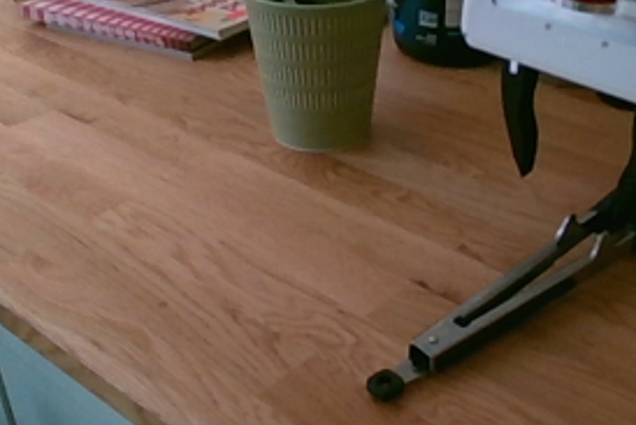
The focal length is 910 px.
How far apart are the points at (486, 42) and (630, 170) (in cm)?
13.9
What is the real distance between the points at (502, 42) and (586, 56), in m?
0.069
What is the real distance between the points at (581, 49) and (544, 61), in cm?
3.3
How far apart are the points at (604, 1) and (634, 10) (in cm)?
2.2
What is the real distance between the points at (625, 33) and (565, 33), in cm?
4.4
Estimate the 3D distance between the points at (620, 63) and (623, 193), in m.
0.099
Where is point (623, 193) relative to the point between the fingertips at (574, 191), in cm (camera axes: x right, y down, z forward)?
2.5, 0.2, -4.5
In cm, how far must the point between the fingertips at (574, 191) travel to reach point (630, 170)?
6.5
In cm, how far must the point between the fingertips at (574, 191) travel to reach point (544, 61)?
10.9
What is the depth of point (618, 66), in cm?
59.6
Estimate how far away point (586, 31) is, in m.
0.603
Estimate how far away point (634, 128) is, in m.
0.616
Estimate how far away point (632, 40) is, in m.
0.582
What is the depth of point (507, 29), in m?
0.648
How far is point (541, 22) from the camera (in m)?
0.625
